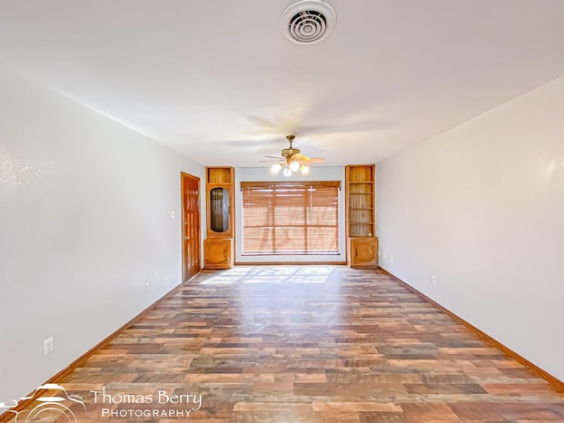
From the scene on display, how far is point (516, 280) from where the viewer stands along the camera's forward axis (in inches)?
90.8

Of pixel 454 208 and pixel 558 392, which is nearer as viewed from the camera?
pixel 558 392

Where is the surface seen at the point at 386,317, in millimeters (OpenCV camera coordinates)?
(1362, 1376, 3217)

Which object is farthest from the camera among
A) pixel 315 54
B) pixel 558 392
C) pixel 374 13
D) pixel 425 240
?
pixel 425 240

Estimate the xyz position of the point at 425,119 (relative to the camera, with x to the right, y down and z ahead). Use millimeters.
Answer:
(1634, -1048, 2800)

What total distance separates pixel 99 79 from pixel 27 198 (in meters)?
1.04

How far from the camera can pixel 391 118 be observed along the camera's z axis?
9.05 feet

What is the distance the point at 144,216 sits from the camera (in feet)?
11.1

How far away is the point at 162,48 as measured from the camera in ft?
5.01

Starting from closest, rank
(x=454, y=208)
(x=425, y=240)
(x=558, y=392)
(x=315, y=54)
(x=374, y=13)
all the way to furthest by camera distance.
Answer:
1. (x=374, y=13)
2. (x=315, y=54)
3. (x=558, y=392)
4. (x=454, y=208)
5. (x=425, y=240)

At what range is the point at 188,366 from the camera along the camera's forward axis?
2.27 meters

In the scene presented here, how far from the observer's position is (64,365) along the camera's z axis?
2.13 meters

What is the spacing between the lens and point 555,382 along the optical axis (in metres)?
1.96

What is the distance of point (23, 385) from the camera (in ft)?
5.92

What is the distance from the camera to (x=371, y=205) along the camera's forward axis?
600 cm

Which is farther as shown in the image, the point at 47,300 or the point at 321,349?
the point at 321,349

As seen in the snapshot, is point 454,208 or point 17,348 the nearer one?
point 17,348

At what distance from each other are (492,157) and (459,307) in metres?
1.82

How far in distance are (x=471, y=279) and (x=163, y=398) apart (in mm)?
3314

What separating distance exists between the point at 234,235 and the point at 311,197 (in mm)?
2105

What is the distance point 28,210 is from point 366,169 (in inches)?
228

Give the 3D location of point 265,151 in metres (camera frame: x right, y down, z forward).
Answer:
(-0.27, -1.02, 4.20)

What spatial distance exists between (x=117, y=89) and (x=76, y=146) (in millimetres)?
729
